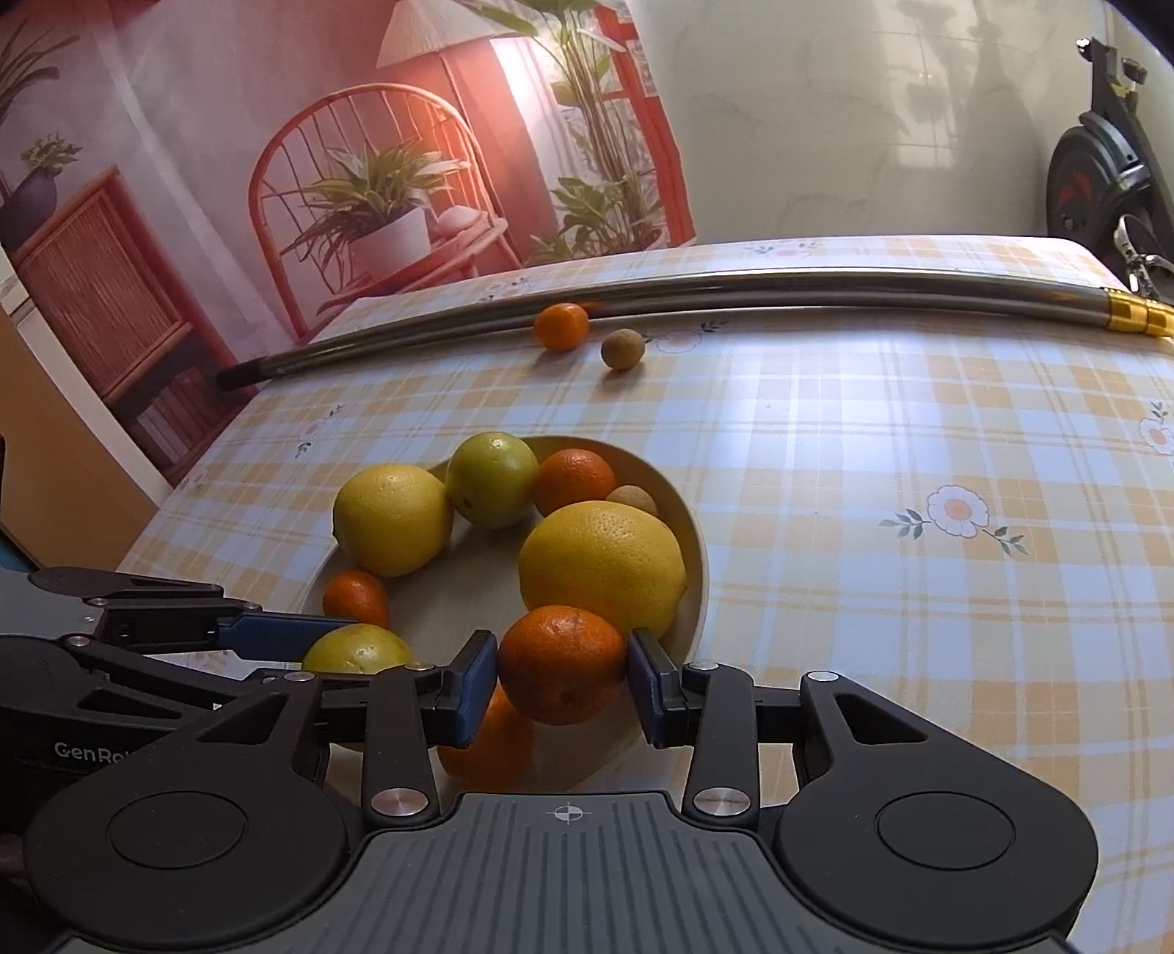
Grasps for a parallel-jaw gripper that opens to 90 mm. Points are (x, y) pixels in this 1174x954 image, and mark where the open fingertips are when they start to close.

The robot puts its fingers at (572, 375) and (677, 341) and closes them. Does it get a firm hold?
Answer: Yes

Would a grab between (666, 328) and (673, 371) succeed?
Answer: No

